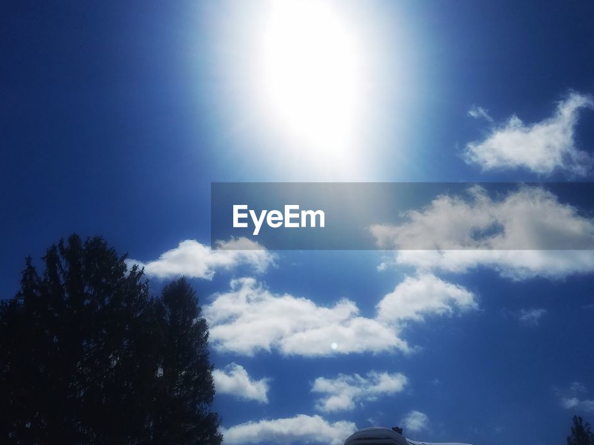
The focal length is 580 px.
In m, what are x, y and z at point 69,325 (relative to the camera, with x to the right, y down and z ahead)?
(-10.04, 4.57, 26.22)

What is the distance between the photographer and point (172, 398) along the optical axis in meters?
29.7

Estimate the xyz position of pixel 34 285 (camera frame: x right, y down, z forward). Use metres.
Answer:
(-11.90, 2.87, 27.01)

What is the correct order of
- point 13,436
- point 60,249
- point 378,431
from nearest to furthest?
1. point 13,436
2. point 60,249
3. point 378,431

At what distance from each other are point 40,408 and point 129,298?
6.23 metres

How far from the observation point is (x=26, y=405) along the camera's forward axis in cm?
2423

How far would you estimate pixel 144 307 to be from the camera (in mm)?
28913

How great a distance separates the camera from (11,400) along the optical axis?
79.1ft

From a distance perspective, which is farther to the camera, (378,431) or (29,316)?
(378,431)

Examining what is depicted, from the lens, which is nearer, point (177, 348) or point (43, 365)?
point (43, 365)

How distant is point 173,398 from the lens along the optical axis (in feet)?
97.7

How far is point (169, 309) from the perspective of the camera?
34.2 metres

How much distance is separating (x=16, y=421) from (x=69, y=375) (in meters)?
2.52

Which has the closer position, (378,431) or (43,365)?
(43,365)

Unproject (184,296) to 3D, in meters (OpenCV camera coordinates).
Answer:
(-6.66, 4.45, 34.86)

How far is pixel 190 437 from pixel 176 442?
7.82ft

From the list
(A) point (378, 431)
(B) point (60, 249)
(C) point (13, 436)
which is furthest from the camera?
(A) point (378, 431)

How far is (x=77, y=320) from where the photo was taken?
26449 mm

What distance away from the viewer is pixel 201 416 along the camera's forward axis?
29.6m

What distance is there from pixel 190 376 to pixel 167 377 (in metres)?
1.33

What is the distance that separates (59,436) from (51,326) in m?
4.76

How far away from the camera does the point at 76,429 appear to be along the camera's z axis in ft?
80.4

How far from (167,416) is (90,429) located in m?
3.70
